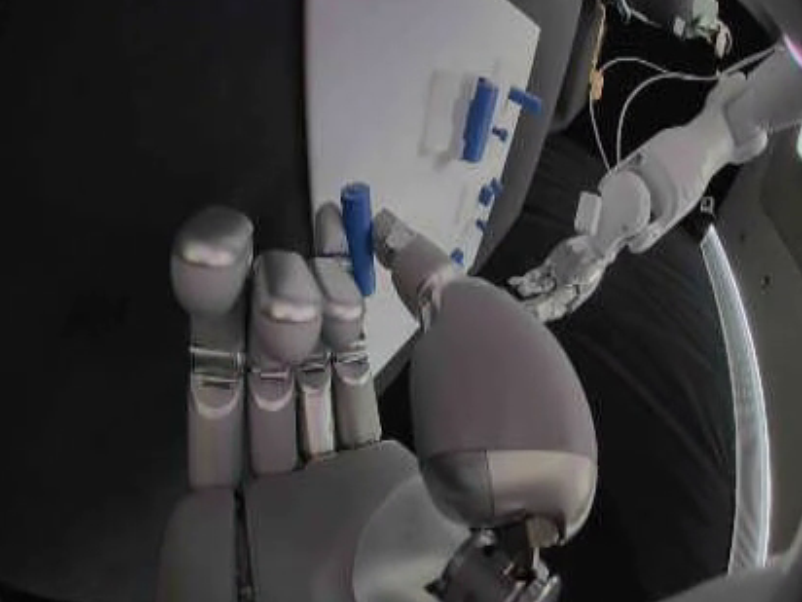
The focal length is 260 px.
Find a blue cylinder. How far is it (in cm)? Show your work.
Pixel: (481, 110)
Edges: (468, 159), (488, 82)
Size in pixels = √((488 - 468)² + (159 - 82)²) = 80 px
Actual size ≈ 5.8 cm
Depth = focal length × actual size / size in pixels = 260 × 5.8 / 80 = 18.9 cm
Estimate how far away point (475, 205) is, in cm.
36.6
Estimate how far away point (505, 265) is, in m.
1.210
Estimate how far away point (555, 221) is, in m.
1.377
